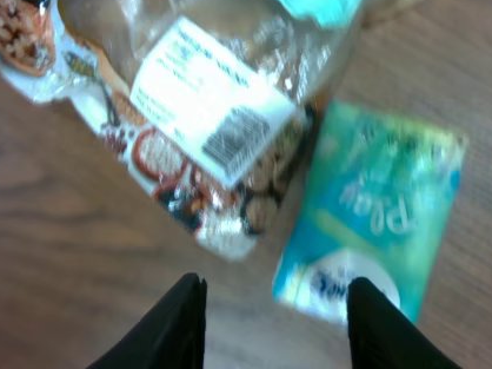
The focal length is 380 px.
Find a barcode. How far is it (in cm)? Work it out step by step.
Location: (239, 134)
Endpoints: (216, 163), (257, 113)
Size in pixels = √((257 − 216)² + (163 − 113)²) = 65 px
True size ≈ 2.4 cm
Depth = focal length × true size ÷ size in pixels = 380 × 2.4 ÷ 65 = 14.0 cm
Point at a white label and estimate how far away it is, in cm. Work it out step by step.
Location: (205, 98)
Endpoints: (149, 54), (264, 148)
Size in pixels = √((264 − 149)² + (148 − 54)²) = 149 px
True size ≈ 4.9 cm
Depth = focal length × true size ÷ size in pixels = 380 × 4.9 ÷ 149 = 12.5 cm
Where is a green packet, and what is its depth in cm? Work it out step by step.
Location: (383, 180)
Endpoints: (304, 199), (439, 241)
Size in pixels = √((439 − 304)² + (241 − 199)²) = 141 px
True size ≈ 4.8 cm
Depth = focal length × true size ÷ size in pixels = 380 × 4.8 ÷ 141 = 12.9 cm
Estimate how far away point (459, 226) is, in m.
0.152
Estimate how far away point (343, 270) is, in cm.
12.7
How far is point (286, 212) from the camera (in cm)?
16.2
